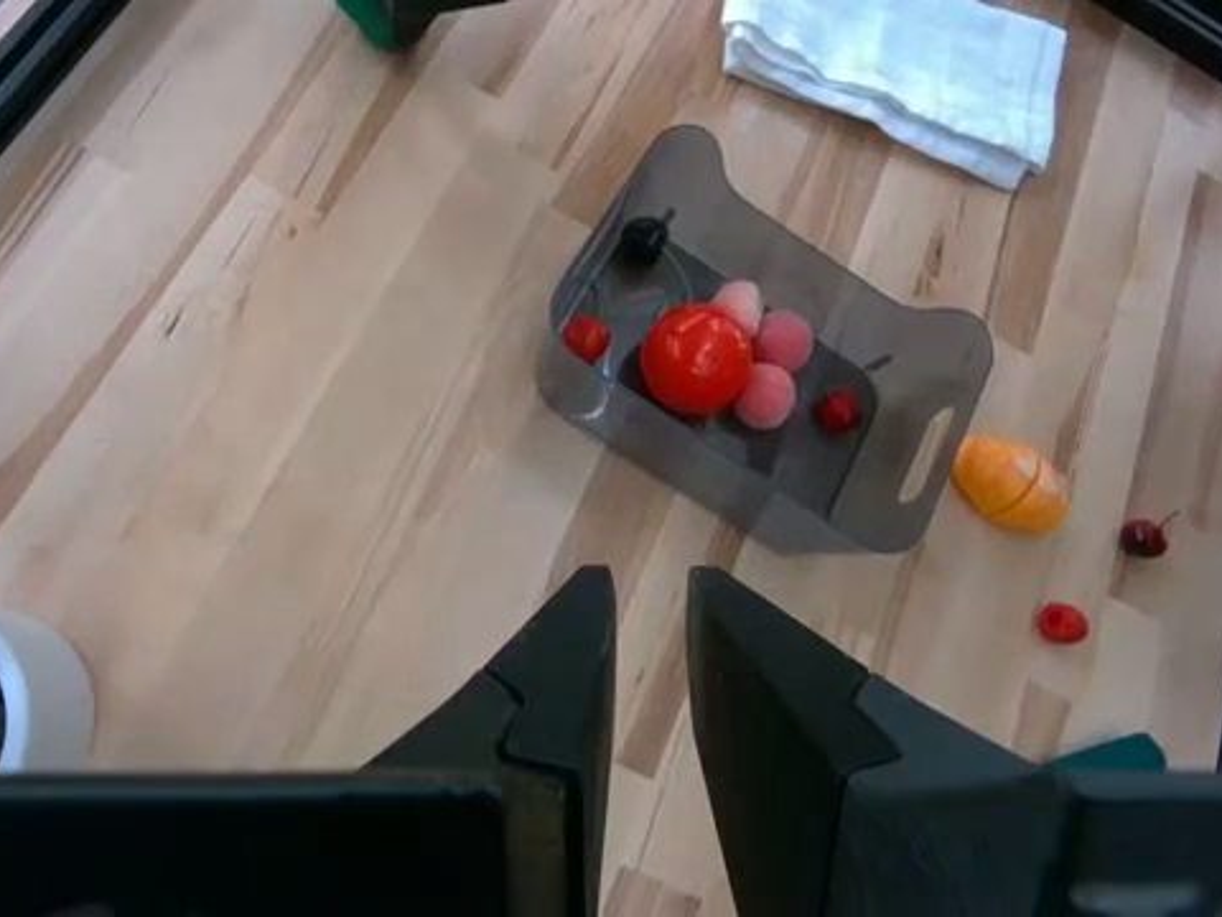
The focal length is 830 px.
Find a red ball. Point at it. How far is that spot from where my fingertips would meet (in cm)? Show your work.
Where the fingertips would meet: at (665, 610), depth ≈ 11.0 cm
Red ball: at (698, 347), depth ≈ 40.3 cm
Forward = object depth - fingertip depth = 40.3 - 11.0 = 29.3 cm
Right of the fingertips ≈ 4.4 cm
Down from the fingertips ≈ -7.7 cm
Straight-line distance = √(forward² + right² + down²) = √(29.3² + 4.4² + (-7.7)²) = 30.6 cm
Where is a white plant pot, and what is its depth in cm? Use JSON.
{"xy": [42, 676], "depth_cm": 29.3}
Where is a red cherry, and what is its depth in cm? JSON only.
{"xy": [1060, 620], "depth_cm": 45.7}
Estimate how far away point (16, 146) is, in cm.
38.6
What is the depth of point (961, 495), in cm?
47.4
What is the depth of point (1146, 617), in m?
0.486
